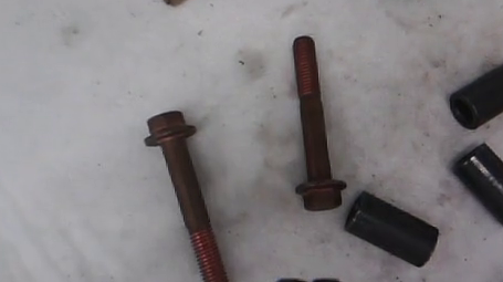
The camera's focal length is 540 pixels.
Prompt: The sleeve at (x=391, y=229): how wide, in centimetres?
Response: 1.7 centimetres

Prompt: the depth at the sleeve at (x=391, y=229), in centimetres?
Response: 21.2 centimetres

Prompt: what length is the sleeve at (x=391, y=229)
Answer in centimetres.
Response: 3.6 centimetres

